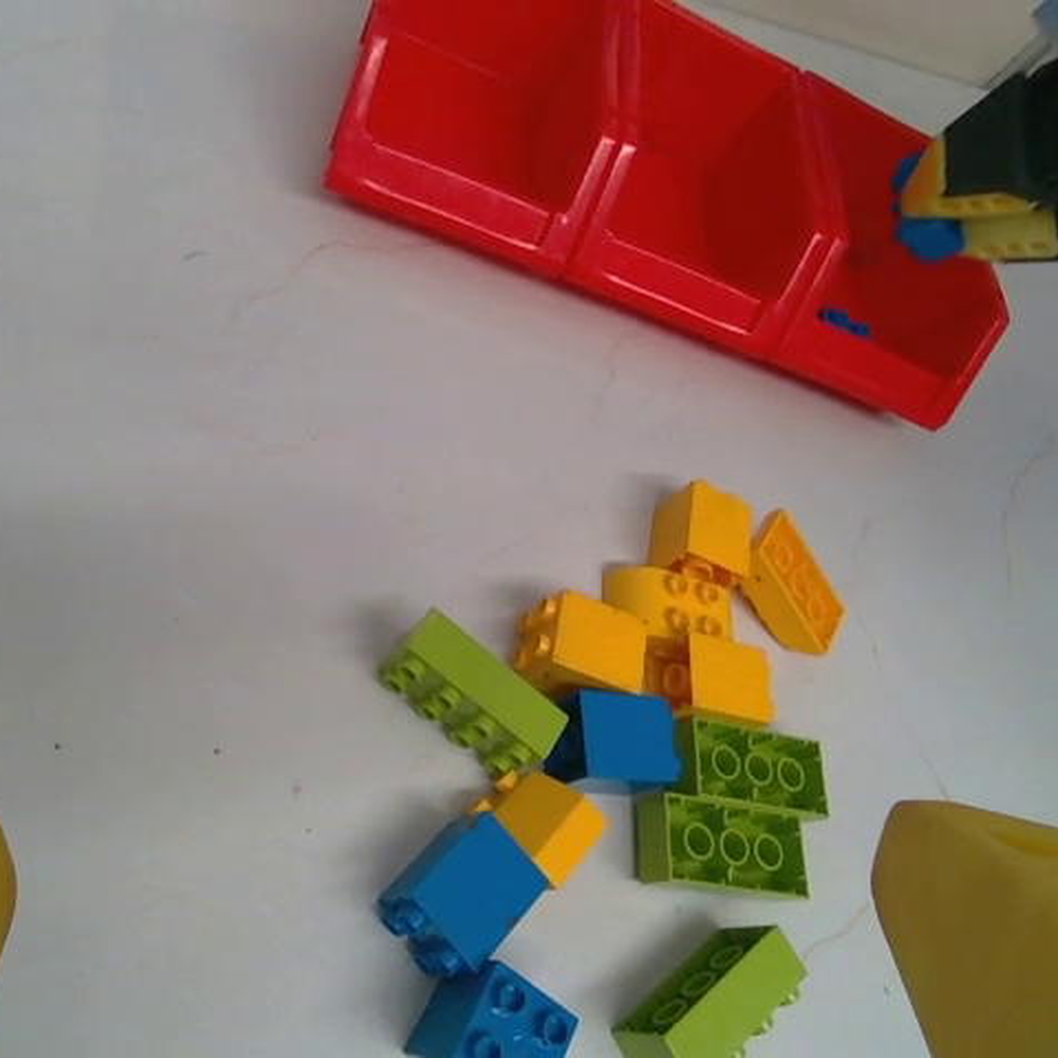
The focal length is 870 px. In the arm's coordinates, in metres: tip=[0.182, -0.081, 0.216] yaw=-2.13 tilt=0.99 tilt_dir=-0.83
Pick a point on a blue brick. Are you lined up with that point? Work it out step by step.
Blue brick: pixel (466, 891)
Where the gripper would land if it went straight down: (183, 938)
Error right in the image ≈ 0.081 m
Error up in the image ≈ 0.013 m
Image right, in the arm's axes = (cos(yaw), sin(yaw)) = (cos(-2.13), sin(-2.13)) = (-0.531, -0.848)
Image up, in the arm's axes = (-sin(yaw), cos(yaw)) = (0.848, -0.531)
Move = error right * image right + error up * image up = 0.081 * (-0.531, -0.848) + 0.013 * (0.848, -0.531) = (-0.032, -0.076) m
New position = tip + move = (0.182, -0.081) + (-0.032, -0.076) = (0.150, -0.157) m
Length of the move = sqrt((-0.032)^2 + (-0.076)^2) = 0.082 m
Lined up (within 0.02 m)? 0.082 >= 0.02, so no
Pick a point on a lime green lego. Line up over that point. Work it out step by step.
Lime green lego: pixel (457, 684)
Where the gripper would land if it went straight down: (183, 938)
Error right in the image ≈ 0.079 m
Error up in the image ≈ 0.080 m
Image right, in the arm's axes = (cos(yaw), sin(yaw)) = (cos(-2.13), sin(-2.13)) = (-0.531, -0.848)
Image up, in the arm's axes = (-sin(yaw), cos(yaw)) = (0.848, -0.531)
Move = error right * image right + error up * image up = 0.079 * (-0.531, -0.848) + 0.080 * (0.848, -0.531) = (0.026, -0.109) m
New position = tip + move = (0.182, -0.081) + (0.026, -0.109) = (0.208, -0.190) m
Length of the move = sqrt(0.026^2 + (-0.109)^2) = 0.112 m
Lined up already (within 0.02 m)? 0.112 >= 0.02, so no
